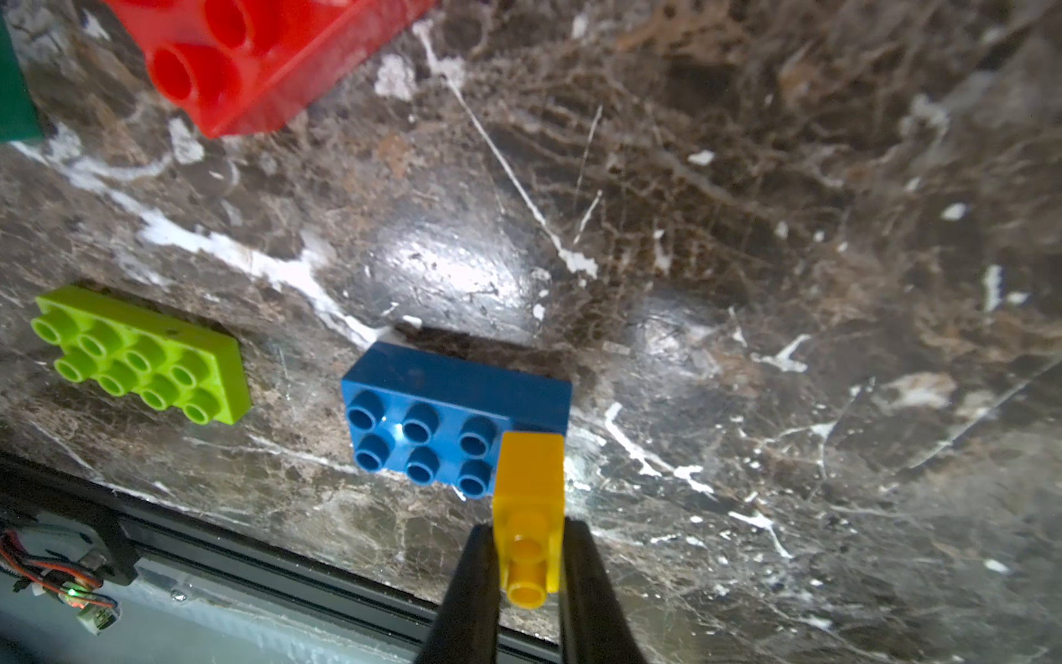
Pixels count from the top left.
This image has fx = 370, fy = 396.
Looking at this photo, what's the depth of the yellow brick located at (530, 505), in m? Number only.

0.080

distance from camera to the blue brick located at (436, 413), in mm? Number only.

102

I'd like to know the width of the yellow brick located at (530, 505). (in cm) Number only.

1.6

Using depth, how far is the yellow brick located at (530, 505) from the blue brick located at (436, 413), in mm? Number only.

37

